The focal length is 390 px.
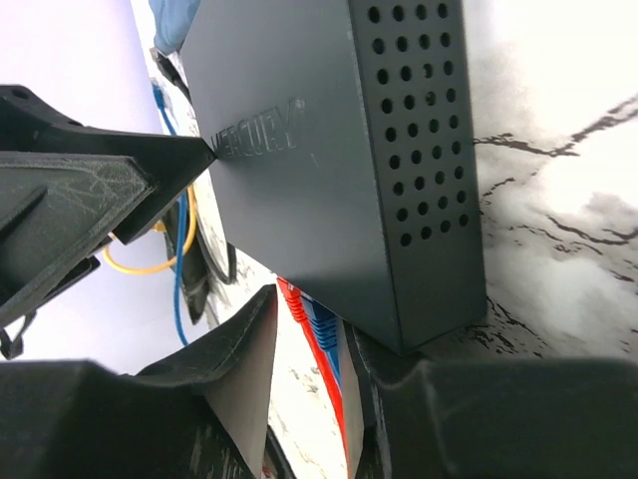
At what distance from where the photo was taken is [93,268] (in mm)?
195

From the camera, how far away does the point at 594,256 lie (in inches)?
2.51

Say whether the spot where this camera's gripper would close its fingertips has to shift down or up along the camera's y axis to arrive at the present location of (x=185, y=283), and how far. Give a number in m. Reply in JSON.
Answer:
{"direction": "down", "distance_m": 0.037}

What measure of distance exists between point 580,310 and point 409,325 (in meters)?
0.03

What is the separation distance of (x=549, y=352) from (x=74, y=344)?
0.77 meters

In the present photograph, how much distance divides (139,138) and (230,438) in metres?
0.16

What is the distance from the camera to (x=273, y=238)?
0.14 m

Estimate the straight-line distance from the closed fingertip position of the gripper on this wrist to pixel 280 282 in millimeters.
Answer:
32

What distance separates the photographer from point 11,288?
0.453ft

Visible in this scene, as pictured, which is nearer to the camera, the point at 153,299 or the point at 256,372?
the point at 256,372

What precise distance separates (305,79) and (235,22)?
0.146ft

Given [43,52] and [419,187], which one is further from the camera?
[43,52]

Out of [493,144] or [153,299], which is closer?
[493,144]

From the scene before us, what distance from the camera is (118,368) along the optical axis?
716 mm

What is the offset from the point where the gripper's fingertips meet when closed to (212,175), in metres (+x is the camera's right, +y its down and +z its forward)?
(-0.049, -0.053, 0.050)

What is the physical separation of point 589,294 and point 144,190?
130 millimetres

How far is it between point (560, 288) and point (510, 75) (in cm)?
3.9

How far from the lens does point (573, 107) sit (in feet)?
0.20

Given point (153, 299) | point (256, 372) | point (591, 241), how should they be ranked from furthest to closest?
point (153, 299) > point (256, 372) > point (591, 241)

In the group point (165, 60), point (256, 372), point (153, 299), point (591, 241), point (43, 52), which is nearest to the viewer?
point (591, 241)

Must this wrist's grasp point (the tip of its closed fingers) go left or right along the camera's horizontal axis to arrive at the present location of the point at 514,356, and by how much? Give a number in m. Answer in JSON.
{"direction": "right", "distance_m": 0.048}

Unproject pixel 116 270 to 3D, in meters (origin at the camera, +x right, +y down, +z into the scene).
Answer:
(-0.345, 0.049, 0.653)

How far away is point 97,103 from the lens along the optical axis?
0.56 meters

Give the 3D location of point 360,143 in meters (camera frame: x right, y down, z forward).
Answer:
(0.007, -0.018, 0.071)

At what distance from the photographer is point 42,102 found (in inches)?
7.93

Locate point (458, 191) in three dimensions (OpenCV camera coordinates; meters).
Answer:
(0.028, -0.010, 0.079)

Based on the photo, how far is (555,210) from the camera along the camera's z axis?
68 mm
